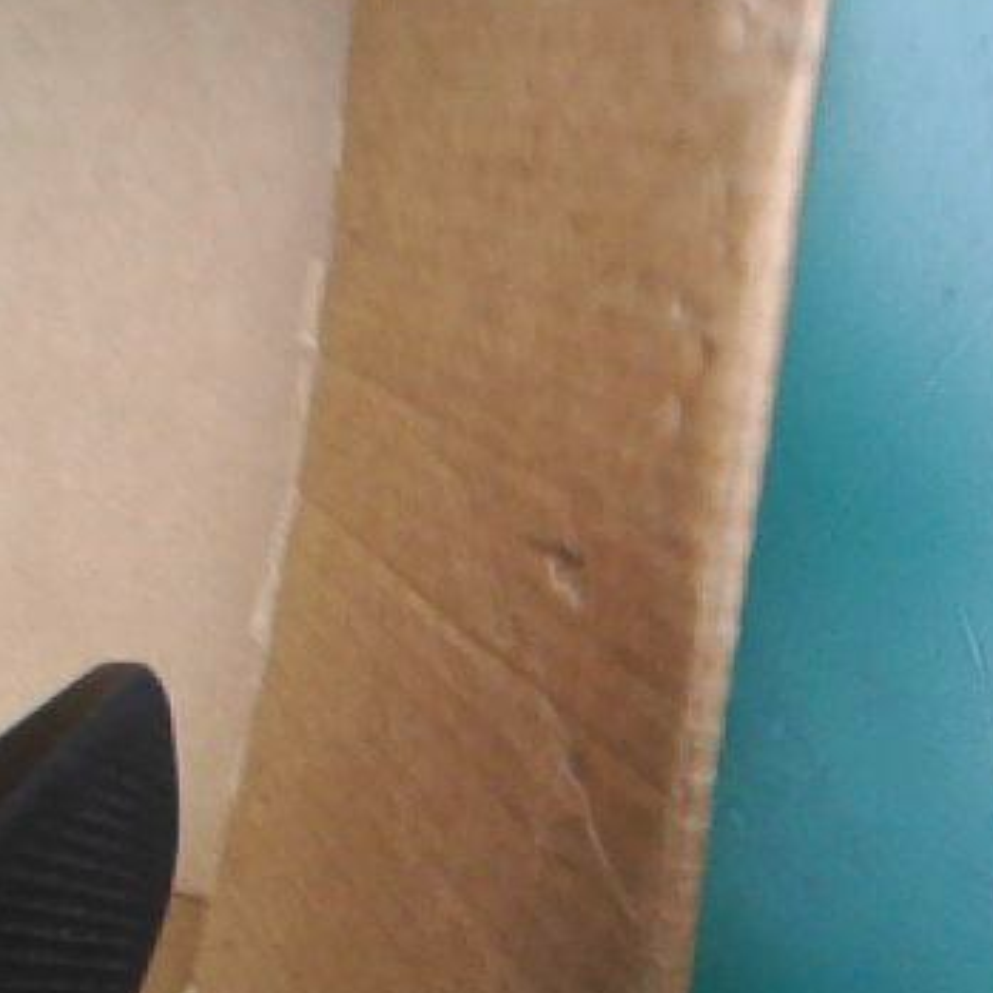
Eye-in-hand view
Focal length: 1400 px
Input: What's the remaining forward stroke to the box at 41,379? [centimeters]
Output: 12.5 cm along the approach axis.
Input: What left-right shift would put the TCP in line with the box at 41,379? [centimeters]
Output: Roughly 9.4 cm left for the box at 41,379.
